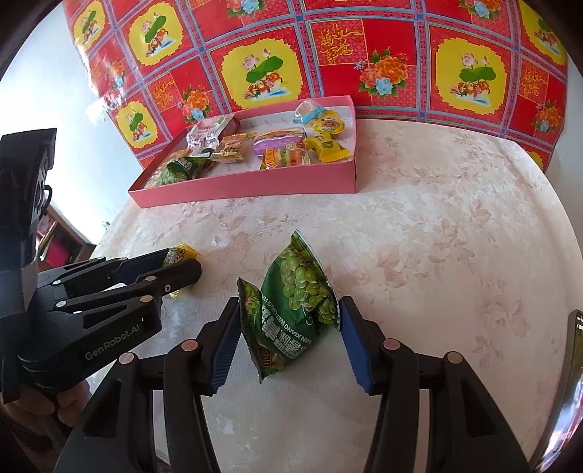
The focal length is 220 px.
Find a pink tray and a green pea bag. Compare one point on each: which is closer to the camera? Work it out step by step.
Pink tray: pixel (331, 178), depth ≈ 16.8 cm
Green pea bag: pixel (284, 316), depth ≈ 10.4 cm
Comparison: 10.4 < 16.8
Answer: green pea bag
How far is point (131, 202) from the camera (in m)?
0.273
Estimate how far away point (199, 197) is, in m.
0.217
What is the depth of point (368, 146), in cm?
21.8
